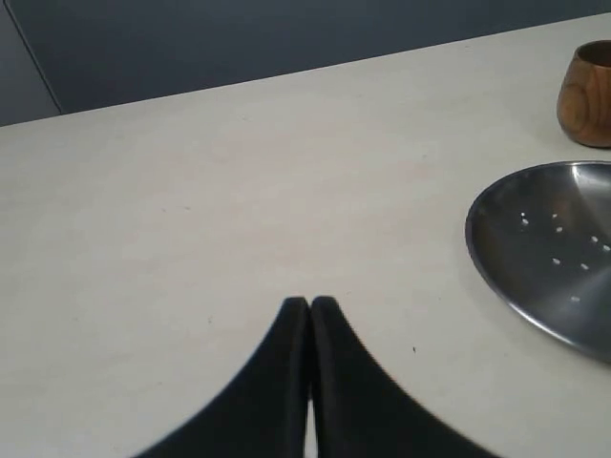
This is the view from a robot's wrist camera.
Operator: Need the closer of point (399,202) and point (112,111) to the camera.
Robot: point (399,202)
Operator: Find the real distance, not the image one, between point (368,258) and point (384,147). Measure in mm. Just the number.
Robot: 154
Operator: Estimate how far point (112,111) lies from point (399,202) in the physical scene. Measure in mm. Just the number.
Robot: 410
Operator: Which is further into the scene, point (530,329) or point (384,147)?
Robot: point (384,147)
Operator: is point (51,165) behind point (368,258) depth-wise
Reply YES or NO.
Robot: YES.
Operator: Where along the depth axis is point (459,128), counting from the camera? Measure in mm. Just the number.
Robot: 478
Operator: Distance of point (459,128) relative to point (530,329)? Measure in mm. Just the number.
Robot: 246
